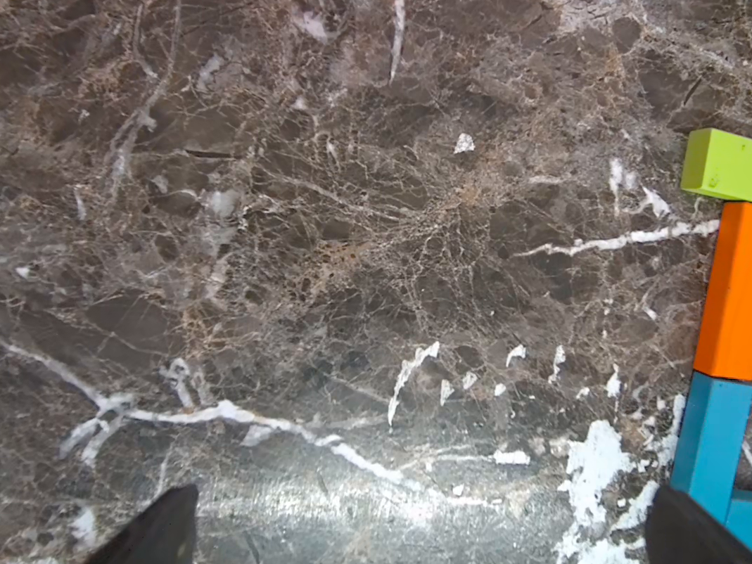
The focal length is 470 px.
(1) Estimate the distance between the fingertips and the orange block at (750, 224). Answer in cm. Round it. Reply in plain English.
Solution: The distance separating the orange block at (750, 224) from the fingertips is 24 cm.
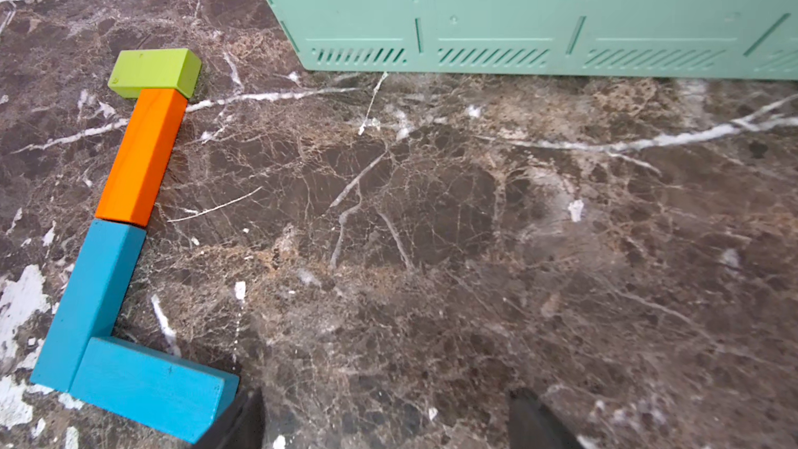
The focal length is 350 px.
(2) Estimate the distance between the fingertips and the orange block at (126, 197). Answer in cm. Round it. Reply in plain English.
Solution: The distance separating the orange block at (126, 197) from the fingertips is 21 cm.
